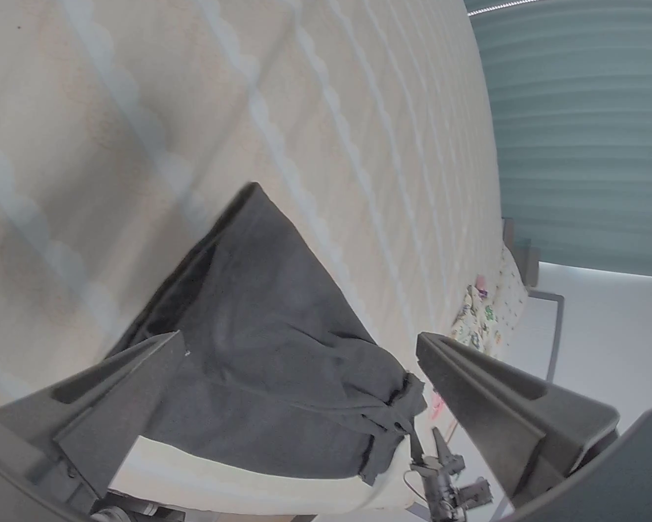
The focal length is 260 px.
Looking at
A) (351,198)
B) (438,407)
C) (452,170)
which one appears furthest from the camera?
(438,407)

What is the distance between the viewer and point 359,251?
0.892 ft

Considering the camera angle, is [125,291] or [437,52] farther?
[437,52]

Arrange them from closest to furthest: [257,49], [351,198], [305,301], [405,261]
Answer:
1. [257,49]
2. [305,301]
3. [351,198]
4. [405,261]

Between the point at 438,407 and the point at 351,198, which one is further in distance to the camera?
the point at 438,407

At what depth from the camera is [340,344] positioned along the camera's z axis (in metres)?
0.251

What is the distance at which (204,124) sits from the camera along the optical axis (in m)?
0.127

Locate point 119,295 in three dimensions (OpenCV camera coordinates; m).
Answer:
(-0.110, 0.023, 0.114)

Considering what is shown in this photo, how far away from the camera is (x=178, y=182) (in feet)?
0.411

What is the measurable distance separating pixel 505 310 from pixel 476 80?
1126mm

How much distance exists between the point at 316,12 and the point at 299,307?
0.265 m

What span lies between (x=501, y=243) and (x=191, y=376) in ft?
5.395

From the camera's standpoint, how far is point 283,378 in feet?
0.665

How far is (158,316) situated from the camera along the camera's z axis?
0.128m

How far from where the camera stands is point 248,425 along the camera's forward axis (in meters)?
0.193

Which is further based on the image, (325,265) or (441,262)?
(441,262)

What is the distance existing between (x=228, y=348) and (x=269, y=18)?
0.244 meters

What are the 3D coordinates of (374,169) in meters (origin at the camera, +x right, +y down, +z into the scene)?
(0.054, -0.097, 0.266)

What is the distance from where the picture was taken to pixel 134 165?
0.345ft

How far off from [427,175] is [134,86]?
1.294 feet

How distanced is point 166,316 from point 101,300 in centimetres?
3.8

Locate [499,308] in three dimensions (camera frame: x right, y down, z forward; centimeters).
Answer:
(88.8, 26.8, 120.0)

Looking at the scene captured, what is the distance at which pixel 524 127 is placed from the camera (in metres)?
1.125
